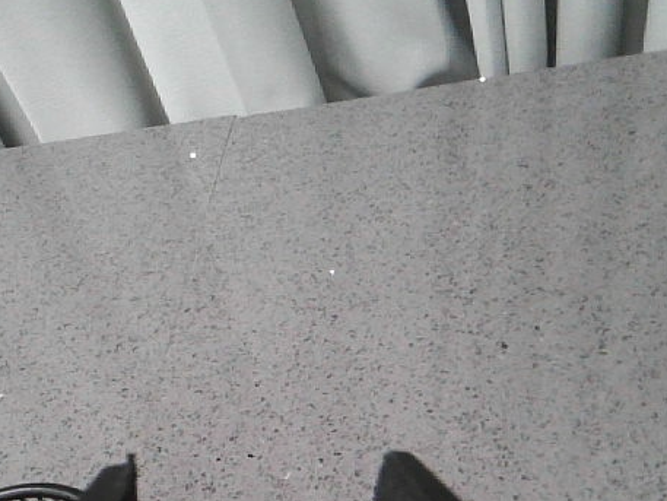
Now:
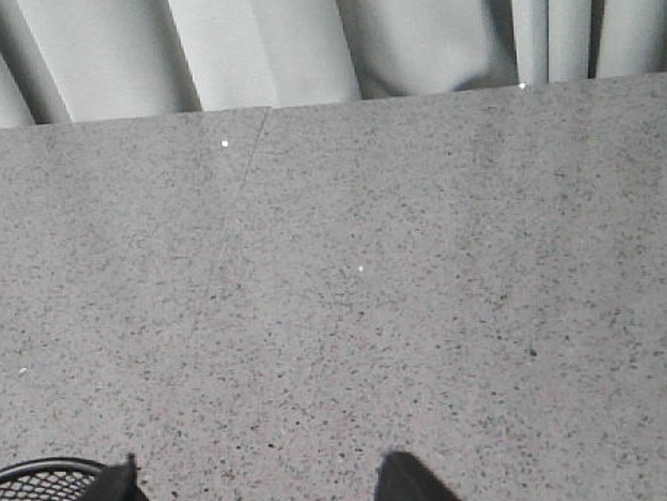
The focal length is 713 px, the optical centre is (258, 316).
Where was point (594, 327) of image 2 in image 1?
[563, 316]
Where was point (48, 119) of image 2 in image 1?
[17, 141]
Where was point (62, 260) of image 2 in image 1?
[35, 283]
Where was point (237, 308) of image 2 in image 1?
[211, 320]
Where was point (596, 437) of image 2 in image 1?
[569, 426]
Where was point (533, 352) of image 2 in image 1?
[504, 345]
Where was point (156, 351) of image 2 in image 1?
[133, 367]
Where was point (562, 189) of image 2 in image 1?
[526, 179]
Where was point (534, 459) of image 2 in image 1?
[510, 451]
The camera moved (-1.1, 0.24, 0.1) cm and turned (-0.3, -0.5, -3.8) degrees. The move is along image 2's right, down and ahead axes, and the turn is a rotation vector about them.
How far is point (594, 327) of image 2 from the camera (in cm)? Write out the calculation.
Match in image 1: (563, 316)
Lens distortion: small
Corrected for the turn = (563, 316) rotated by (0.3, 0.5, 3.8) degrees = (570, 333)
Shift in x = 570 - 594 = -24 px
Pixels from centre = 570 - 258 = 312 px
Depth = (focal length * move right - pixels from centre * move ahead) / shift = (713 * (-1.1) - 312 * 0.1) / (-24) = (-784.3 - 31.2) / (-24) = -815.5 / (-24) = 34.0 cm
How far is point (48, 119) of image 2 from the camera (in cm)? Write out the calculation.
Match in image 1: (17, 141)
Lens distortion: small
Corrected for the turn = (17, 141) rotated by (0.3, 0.5, 3.8) degrees = (36, 122)
Shift in x = 36 - 48 = -12 px
Pixels from centre = 36 - 258 = -222 px
Depth = (focal length * move right - pixels from centre * move ahead) / shift = (713 * (-1.1) - (-222) * 0.1) / (-12) = (-784.3 - (-22.2)) / (-12) = -762.1 / (-12) = 63.5 cm
